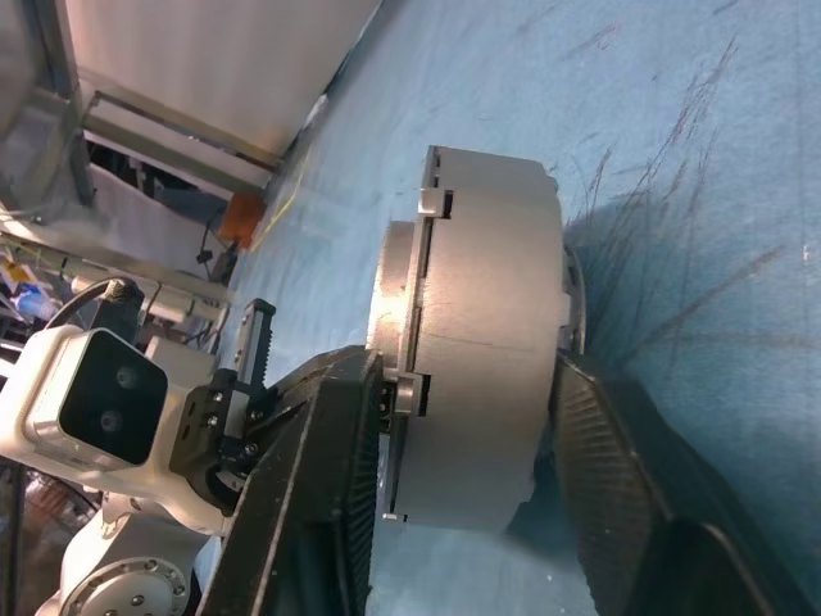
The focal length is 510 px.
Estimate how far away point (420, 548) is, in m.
0.185
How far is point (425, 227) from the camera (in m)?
0.103
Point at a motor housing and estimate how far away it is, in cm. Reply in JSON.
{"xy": [494, 386], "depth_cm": 9.2}
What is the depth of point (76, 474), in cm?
17.9
